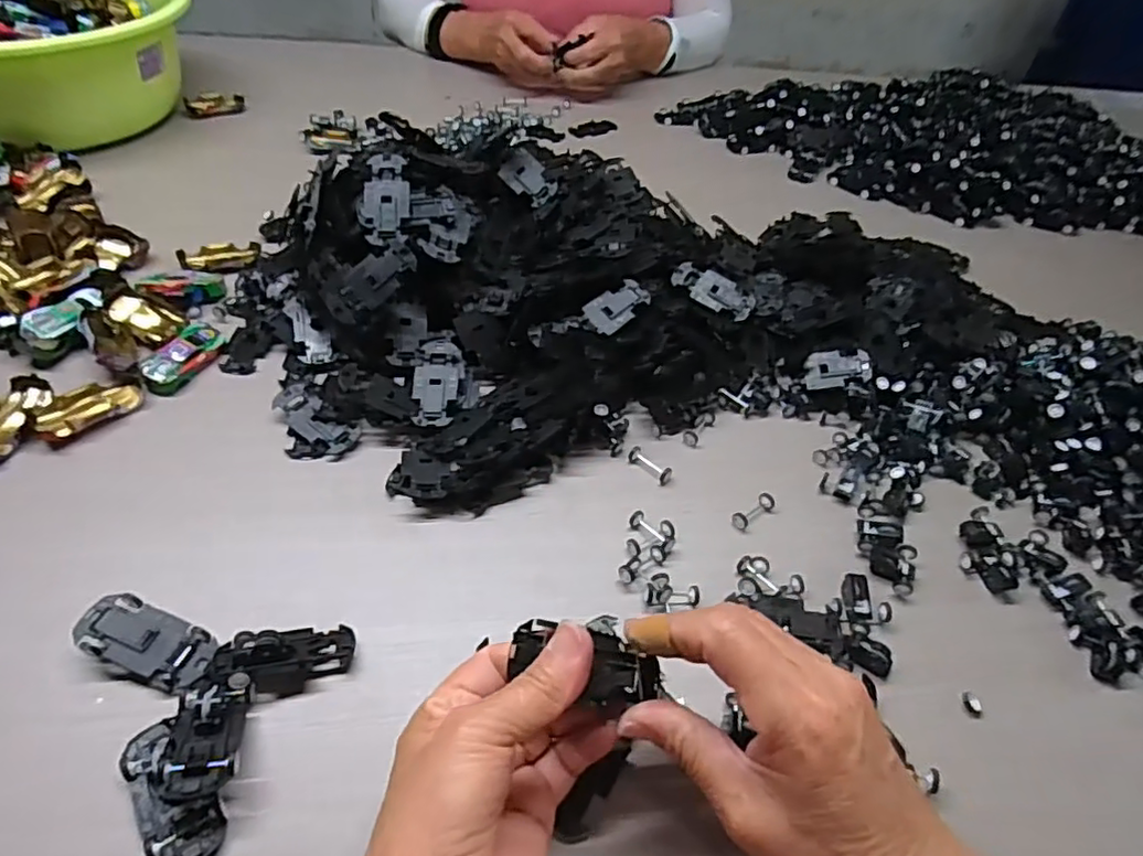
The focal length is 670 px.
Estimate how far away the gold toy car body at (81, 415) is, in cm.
43.4
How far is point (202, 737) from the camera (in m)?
0.290
